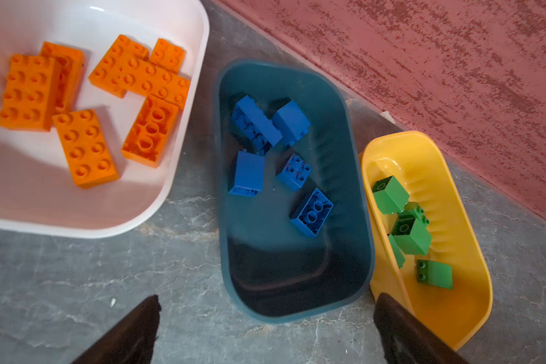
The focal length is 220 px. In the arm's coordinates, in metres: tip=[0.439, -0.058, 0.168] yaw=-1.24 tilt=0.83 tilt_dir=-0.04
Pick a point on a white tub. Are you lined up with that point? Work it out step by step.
White tub: pixel (25, 205)
Spot straight below the gripper: (224, 283)
Offset right in the image ~ -0.163 m
Offset up in the image ~ 0.061 m
Image right, in the arm's axes = (cos(yaw), sin(yaw)) = (cos(-1.24), sin(-1.24)) = (0.325, -0.946)
Image up, in the arm's axes = (-sin(yaw), cos(yaw)) = (0.946, 0.325)
Move = offset right * image right + offset up * image up = -0.163 * (0.325, -0.946) + 0.061 * (0.946, 0.325) = (0.005, 0.174) m
New position = tip + move = (0.439, -0.058) + (0.005, 0.174) = (0.444, 0.116) m
Length of the move = sqrt(0.005**2 + 0.174**2) = 0.174 m
Lined up (within 0.02 m)? 0.174 >= 0.02, so no
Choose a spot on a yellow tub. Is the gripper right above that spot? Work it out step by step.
Yellow tub: pixel (457, 316)
Spot straight below the gripper: (224, 283)
Offset right in the image ~ 0.314 m
Offset up in the image ~ -0.056 m
Image right, in the arm's axes = (cos(yaw), sin(yaw)) = (cos(-1.24), sin(-1.24)) = (0.325, -0.946)
Image up, in the arm's axes = (-sin(yaw), cos(yaw)) = (0.946, 0.325)
Move = offset right * image right + offset up * image up = 0.314 * (0.325, -0.946) + (-0.056) * (0.946, 0.325) = (0.049, -0.315) m
New position = tip + move = (0.439, -0.058) + (0.049, -0.315) = (0.488, -0.373) m
Length of the move = sqrt(0.049**2 + (-0.315)**2) = 0.319 m
Lined up (within 0.02 m)? 0.319 >= 0.02, so no
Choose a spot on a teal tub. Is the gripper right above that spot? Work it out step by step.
Teal tub: pixel (295, 279)
Spot straight below the gripper: (224, 283)
Offset right in the image ~ 0.096 m
Offset up in the image ~ -0.006 m
Image right, in the arm's axes = (cos(yaw), sin(yaw)) = (cos(-1.24), sin(-1.24)) = (0.325, -0.946)
Image up, in the arm's axes = (-sin(yaw), cos(yaw)) = (0.946, 0.325)
Move = offset right * image right + offset up * image up = 0.096 * (0.325, -0.946) + (-0.006) * (0.946, 0.325) = (0.026, -0.093) m
New position = tip + move = (0.439, -0.058) + (0.026, -0.093) = (0.465, -0.151) m
Length of the move = sqrt(0.026**2 + (-0.093)**2) = 0.097 m
Lined up (within 0.02 m)? 0.097 >= 0.02, so no
